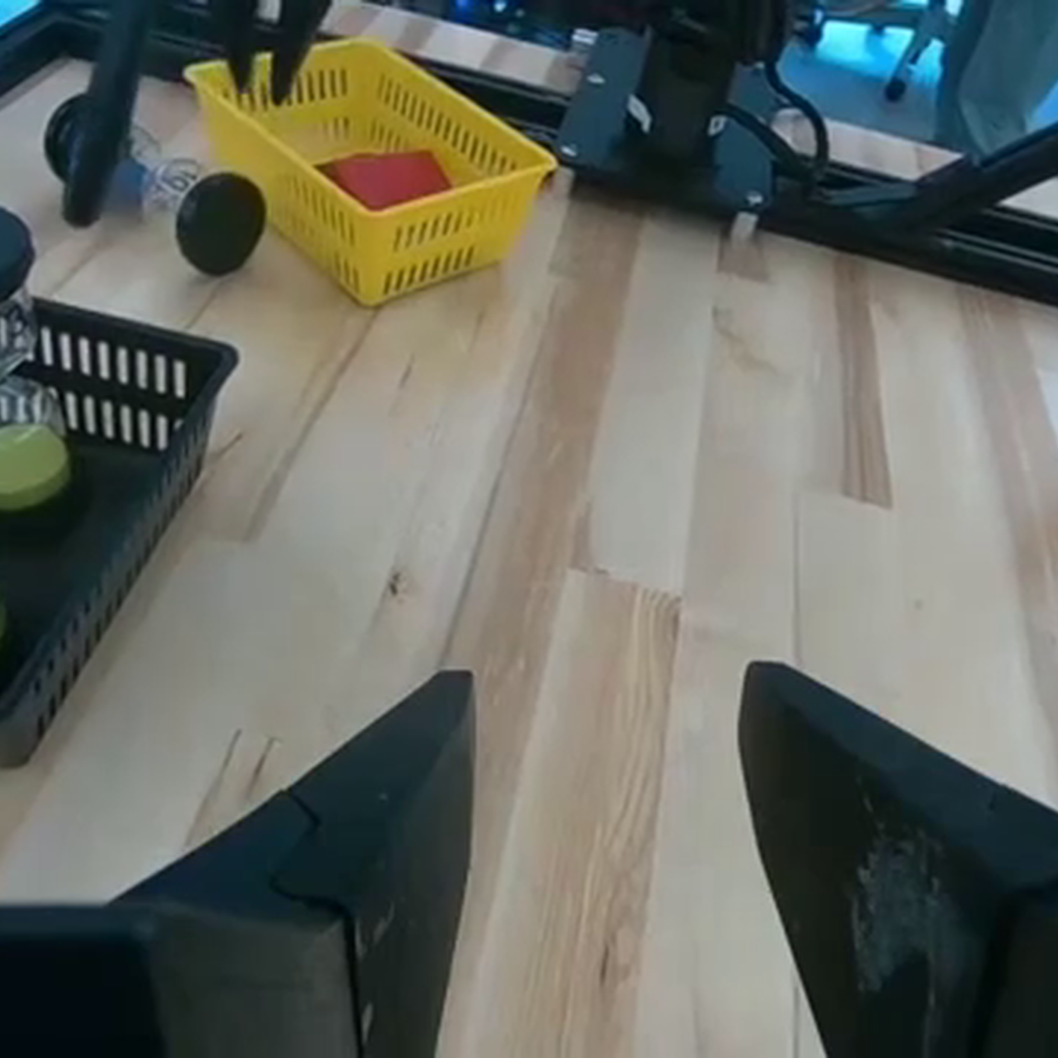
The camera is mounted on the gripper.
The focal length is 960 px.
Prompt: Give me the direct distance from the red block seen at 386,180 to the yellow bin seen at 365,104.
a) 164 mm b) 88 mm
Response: b

